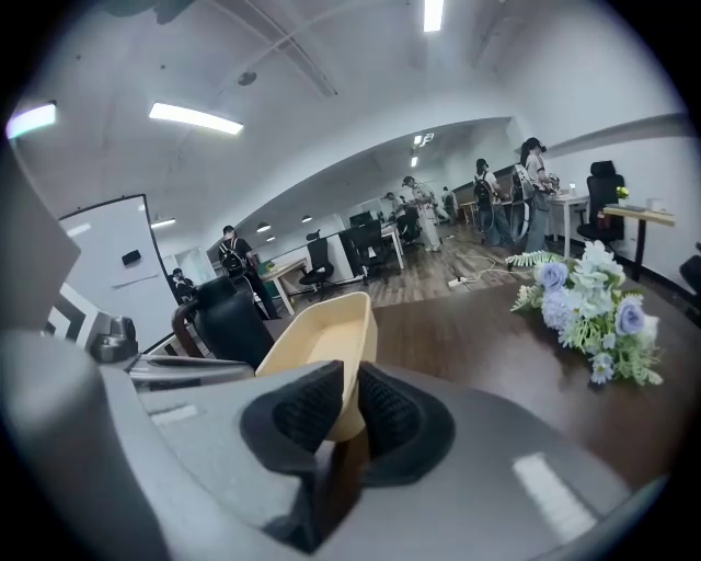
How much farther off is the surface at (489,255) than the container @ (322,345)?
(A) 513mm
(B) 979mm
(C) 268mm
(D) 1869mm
(D)
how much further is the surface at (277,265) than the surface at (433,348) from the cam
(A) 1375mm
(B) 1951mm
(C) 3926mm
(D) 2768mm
(D)
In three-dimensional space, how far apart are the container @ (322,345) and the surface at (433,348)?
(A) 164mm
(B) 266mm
(A)
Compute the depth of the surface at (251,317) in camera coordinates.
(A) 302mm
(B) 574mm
(A)
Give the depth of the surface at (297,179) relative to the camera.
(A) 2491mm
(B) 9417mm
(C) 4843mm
(A)
